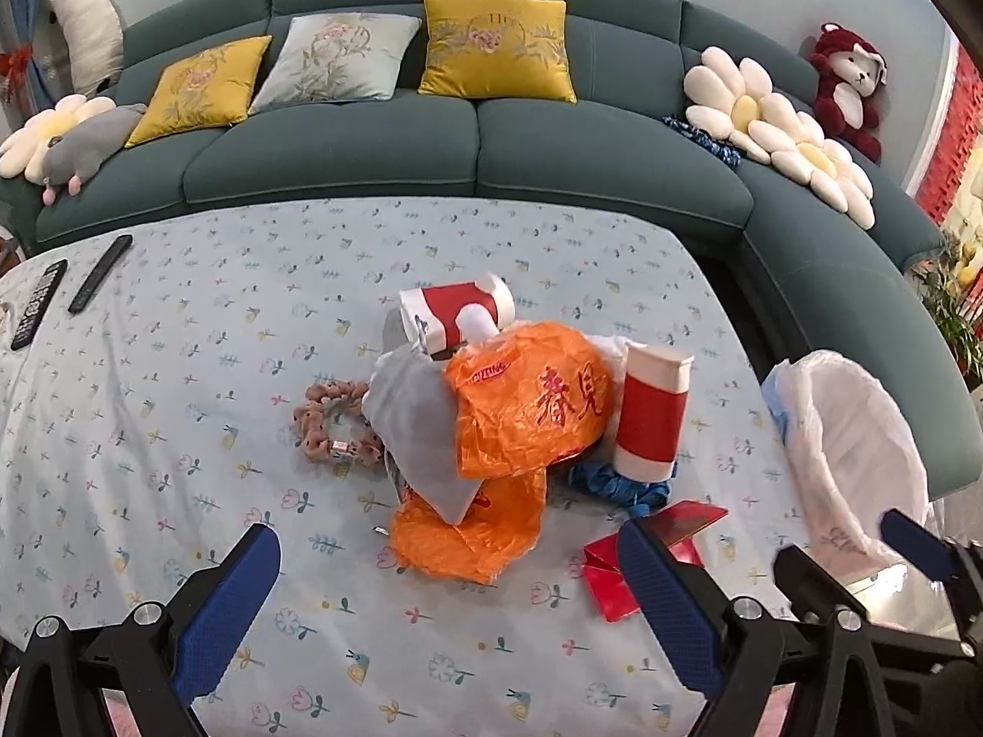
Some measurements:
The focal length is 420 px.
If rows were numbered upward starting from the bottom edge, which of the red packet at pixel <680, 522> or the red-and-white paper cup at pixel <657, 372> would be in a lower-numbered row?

The red packet

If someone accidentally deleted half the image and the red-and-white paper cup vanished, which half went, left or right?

Right

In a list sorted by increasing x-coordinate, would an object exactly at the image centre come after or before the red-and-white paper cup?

Before

